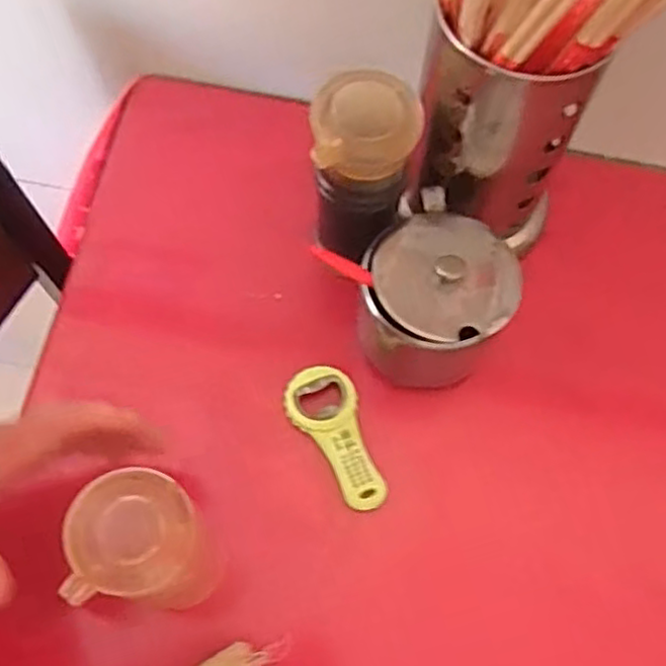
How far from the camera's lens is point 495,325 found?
41.2 centimetres

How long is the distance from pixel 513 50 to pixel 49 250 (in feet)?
1.50

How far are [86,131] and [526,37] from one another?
1.429 ft

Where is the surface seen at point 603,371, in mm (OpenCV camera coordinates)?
(196, 32, 499)

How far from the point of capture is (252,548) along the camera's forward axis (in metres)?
0.46

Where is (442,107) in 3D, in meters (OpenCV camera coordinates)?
(0.062, -0.122, 0.416)

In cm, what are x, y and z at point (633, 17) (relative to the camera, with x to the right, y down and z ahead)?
(13.5, -13.7, 33.5)

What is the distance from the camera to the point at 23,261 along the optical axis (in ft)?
2.02

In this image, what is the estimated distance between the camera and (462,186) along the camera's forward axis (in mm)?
477

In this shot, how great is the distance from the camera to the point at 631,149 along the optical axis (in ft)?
1.79

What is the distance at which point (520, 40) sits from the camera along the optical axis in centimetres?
35.1

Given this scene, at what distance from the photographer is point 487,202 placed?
470 mm

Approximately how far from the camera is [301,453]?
478 mm

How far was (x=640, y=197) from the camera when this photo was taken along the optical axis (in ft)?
1.77
